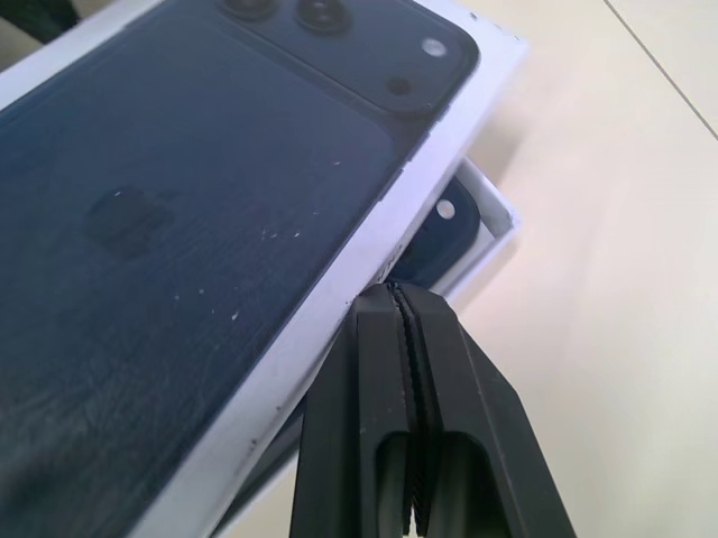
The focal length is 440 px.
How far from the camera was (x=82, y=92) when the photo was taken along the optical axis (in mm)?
103

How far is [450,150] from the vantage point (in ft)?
0.36

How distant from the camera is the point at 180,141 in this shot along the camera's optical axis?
101 millimetres

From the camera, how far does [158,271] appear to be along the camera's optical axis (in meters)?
0.09

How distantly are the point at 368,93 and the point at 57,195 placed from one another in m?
0.08

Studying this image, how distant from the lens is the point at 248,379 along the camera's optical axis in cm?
8.2

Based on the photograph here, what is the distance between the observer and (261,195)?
98 millimetres

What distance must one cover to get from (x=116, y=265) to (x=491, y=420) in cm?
7.5

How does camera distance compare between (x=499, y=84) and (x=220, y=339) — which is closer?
(x=220, y=339)

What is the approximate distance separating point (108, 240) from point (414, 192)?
0.07m

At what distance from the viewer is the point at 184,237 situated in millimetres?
92

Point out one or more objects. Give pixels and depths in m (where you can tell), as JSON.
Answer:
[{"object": "white box", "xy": [494, 240], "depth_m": 0.150}, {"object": "dark navy phone", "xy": [432, 254]}]

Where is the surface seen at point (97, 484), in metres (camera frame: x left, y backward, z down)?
(0.043, -0.073, 0.036)

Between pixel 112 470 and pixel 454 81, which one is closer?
pixel 112 470

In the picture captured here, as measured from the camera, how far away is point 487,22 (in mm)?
132

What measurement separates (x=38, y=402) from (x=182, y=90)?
0.07 metres

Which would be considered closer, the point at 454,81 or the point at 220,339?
the point at 220,339

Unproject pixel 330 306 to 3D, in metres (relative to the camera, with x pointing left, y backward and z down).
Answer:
(0.005, -0.090, 0.008)
